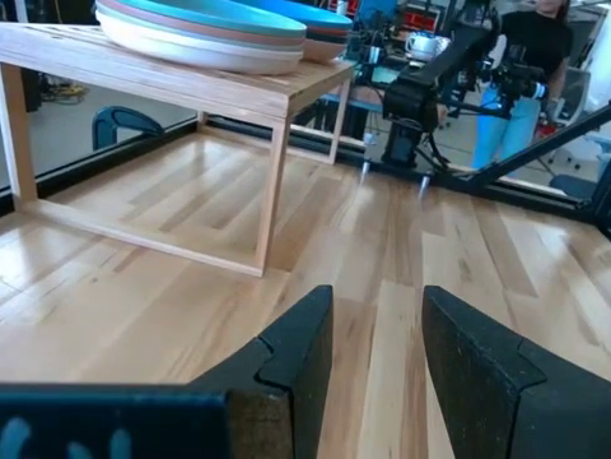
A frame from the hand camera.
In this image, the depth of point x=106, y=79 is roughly 34 cm.
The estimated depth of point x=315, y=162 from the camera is 72 cm.
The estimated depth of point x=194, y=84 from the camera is 33 cm.
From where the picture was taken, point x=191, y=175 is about 58 cm away.
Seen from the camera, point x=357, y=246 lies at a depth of 48 cm.
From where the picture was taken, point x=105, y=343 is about 30 cm away.
